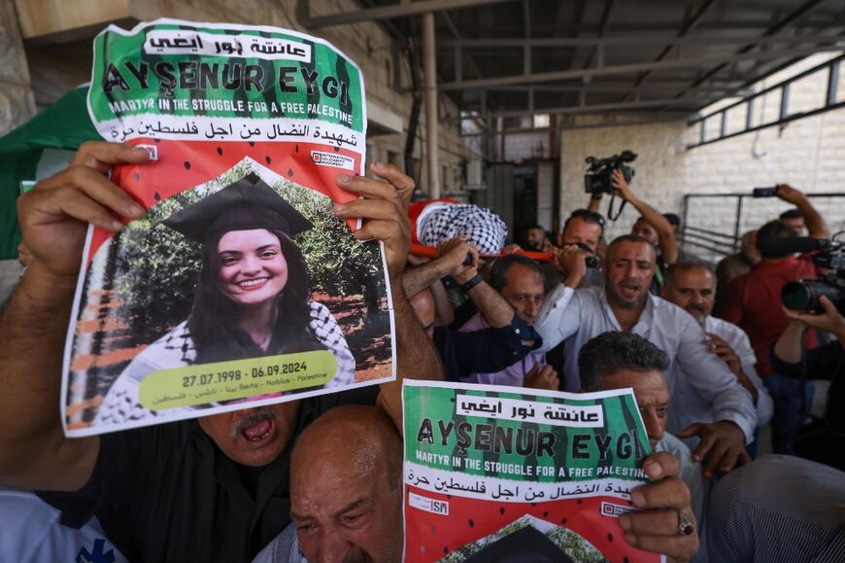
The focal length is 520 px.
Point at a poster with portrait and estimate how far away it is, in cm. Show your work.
Pixel: (224, 229)
Edge pixels: (207, 413), (245, 25)
Apparent size = √((245 - 207)² + (413 - 25)²) = 390 px
Actual size ≈ 41.0 cm
Depth = focal length × actual size / apparent size = 520 × 41.0 / 390 = 54.7 cm
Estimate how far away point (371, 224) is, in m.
0.618
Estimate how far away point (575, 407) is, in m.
0.597
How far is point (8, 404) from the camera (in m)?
0.584
